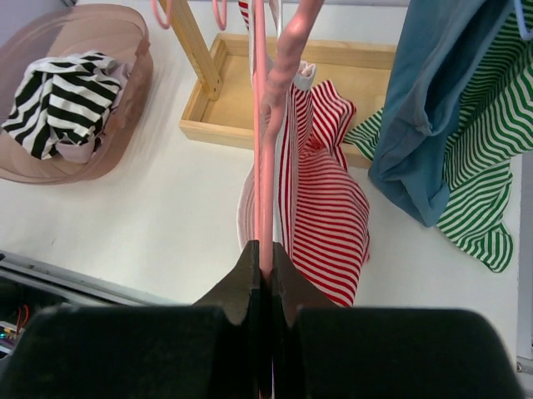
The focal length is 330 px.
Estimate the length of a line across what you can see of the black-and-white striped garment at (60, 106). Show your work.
Real size ≈ 24.3 cm
Edge pixels: (37, 158), (85, 53)
Apparent size = √((85 - 37)² + (158 - 53)²) = 115 px
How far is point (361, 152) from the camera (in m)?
0.54
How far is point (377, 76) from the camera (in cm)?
64.2
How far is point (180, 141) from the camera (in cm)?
67.9
